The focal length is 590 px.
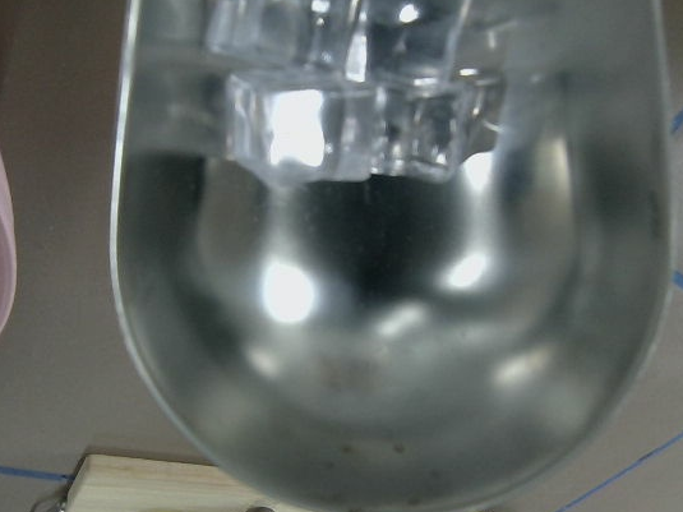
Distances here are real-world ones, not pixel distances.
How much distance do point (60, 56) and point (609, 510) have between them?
83.8cm

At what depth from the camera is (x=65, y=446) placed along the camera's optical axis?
444 millimetres

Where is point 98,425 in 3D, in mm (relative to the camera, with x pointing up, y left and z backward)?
(-128, 183, -436)

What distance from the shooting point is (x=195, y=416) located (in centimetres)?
15.8

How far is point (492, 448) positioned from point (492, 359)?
0.108 ft

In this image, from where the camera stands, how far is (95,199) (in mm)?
309

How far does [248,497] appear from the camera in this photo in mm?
526

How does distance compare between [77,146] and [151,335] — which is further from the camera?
[77,146]

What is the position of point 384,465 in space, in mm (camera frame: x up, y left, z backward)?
(-53, -11, -148)

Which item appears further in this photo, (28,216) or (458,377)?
(28,216)

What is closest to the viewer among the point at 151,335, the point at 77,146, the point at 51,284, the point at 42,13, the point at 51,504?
the point at 151,335

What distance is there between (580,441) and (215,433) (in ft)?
0.356

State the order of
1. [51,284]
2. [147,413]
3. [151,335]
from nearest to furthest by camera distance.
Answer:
1. [151,335]
2. [51,284]
3. [147,413]

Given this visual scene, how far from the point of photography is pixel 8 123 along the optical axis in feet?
0.893

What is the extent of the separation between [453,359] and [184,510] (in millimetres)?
420

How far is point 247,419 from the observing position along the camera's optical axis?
0.161 metres

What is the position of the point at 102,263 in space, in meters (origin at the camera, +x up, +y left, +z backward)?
(-0.004, 0.138, -0.338)

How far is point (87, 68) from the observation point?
0.265 meters

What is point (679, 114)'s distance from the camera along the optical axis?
361 mm

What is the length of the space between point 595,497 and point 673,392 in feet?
0.738

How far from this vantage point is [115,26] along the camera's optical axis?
256 mm

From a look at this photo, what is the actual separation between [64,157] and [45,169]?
1.2 centimetres

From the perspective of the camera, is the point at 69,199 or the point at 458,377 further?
the point at 69,199
